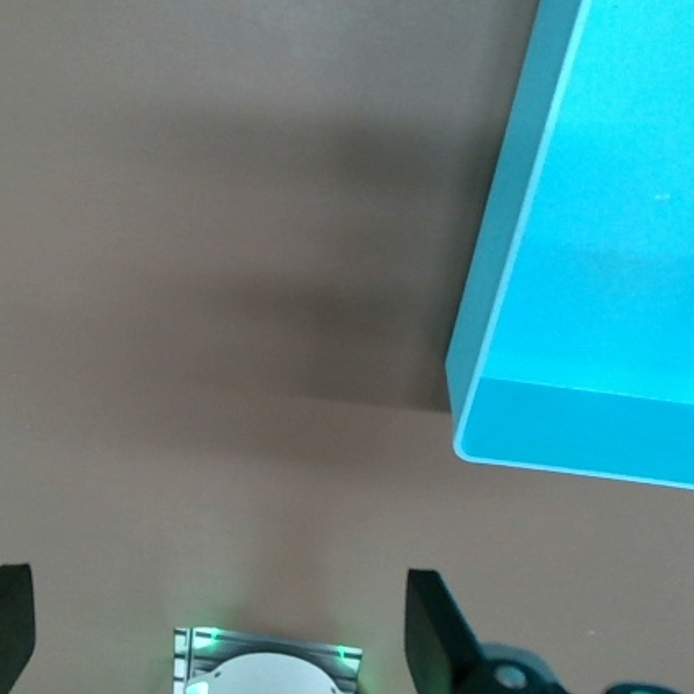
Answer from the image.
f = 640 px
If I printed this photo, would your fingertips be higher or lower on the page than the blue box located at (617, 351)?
lower

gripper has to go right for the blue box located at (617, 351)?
yep

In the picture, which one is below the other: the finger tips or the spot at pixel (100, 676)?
the spot at pixel (100, 676)

